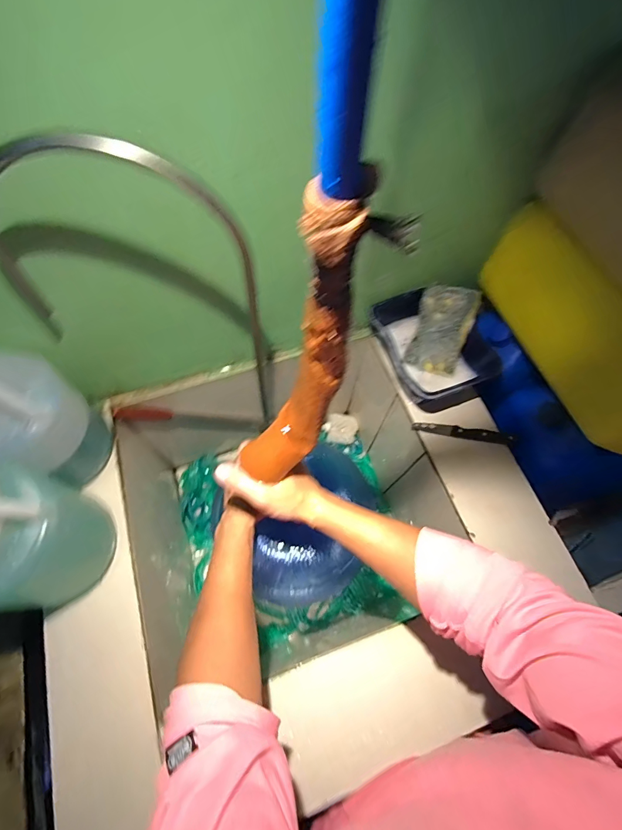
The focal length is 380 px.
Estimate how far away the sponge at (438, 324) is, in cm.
65.4
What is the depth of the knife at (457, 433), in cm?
64.9
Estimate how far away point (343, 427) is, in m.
0.966
